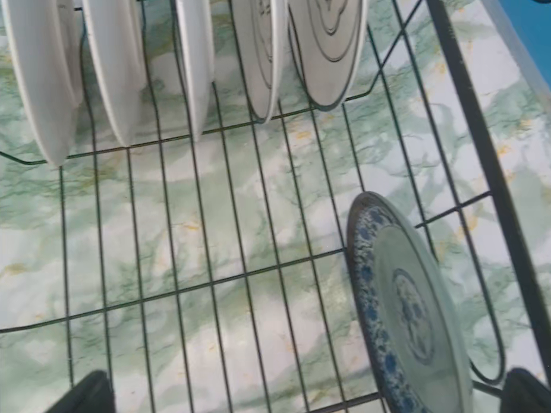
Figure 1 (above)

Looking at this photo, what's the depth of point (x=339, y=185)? Approximately 347 millimetres.
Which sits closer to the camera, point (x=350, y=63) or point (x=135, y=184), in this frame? Should be point (x=350, y=63).
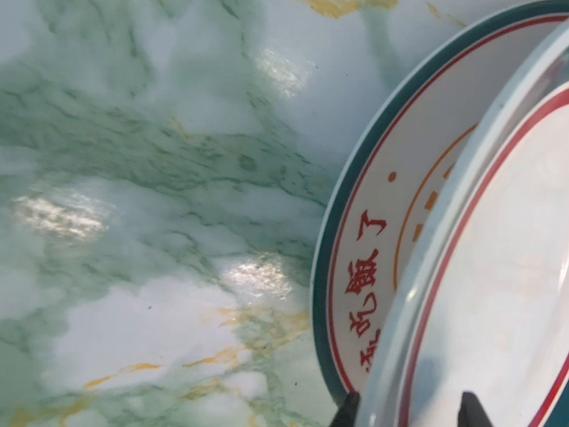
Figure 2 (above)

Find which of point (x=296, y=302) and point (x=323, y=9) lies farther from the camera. Probably point (x=296, y=302).
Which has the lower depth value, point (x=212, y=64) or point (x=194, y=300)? Closer: point (x=212, y=64)
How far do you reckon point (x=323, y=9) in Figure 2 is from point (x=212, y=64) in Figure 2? I'd say 34 millimetres.
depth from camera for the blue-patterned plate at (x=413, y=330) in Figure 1 Its depth is about 235 millimetres.
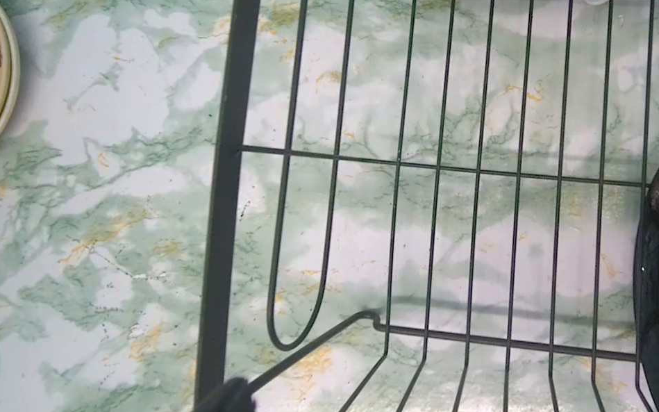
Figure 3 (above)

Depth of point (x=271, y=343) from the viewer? Approximately 361 millimetres.
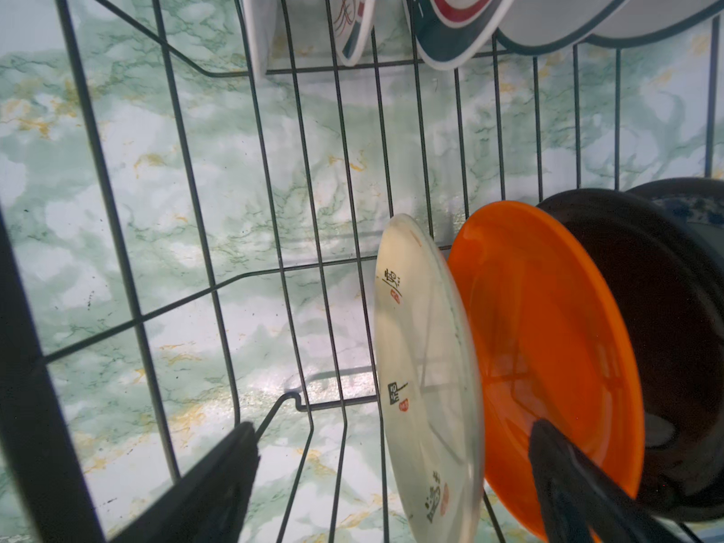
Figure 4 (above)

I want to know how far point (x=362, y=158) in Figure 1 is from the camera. Point (x=362, y=158) in Figure 1 sits about 353 millimetres away.
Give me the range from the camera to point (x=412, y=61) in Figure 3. The depth is 320 millimetres.
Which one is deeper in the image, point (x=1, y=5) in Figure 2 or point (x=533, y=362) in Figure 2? Point (x=533, y=362) in Figure 2 is farther.
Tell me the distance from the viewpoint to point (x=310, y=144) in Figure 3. Close to 349 millimetres.
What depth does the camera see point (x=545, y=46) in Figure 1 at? Roughly 396 millimetres.
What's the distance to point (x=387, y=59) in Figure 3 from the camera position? It's roughly 327 millimetres from the lens.
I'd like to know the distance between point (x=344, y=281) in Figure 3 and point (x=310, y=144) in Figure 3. They're about 93 millimetres apart.
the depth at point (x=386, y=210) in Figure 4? 229 millimetres from the camera.
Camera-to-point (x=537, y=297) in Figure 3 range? It's roughly 293 millimetres from the lens.
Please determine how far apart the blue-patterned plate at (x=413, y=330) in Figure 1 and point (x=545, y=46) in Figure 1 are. Close to 345 millimetres.
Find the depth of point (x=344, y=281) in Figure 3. Its depth is about 341 millimetres.
